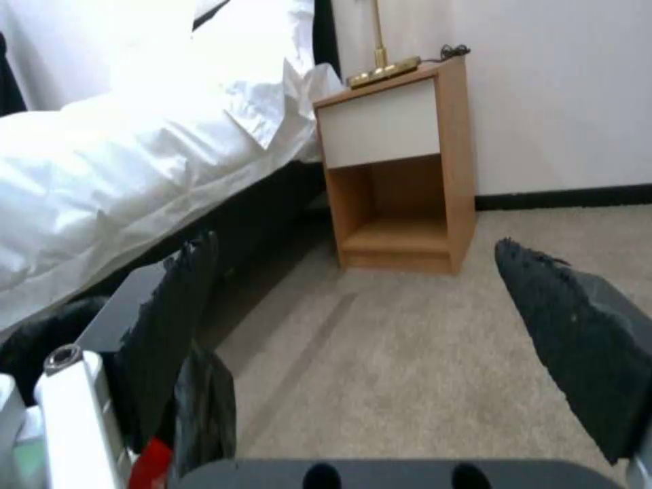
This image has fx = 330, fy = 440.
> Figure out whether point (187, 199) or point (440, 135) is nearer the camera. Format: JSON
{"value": "point (187, 199)"}
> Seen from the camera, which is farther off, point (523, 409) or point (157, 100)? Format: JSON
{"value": "point (157, 100)"}
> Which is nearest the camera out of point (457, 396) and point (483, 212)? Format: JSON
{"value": "point (457, 396)"}
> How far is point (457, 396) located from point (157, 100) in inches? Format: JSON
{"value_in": 29.7}
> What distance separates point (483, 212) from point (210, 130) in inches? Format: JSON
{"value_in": 37.9}
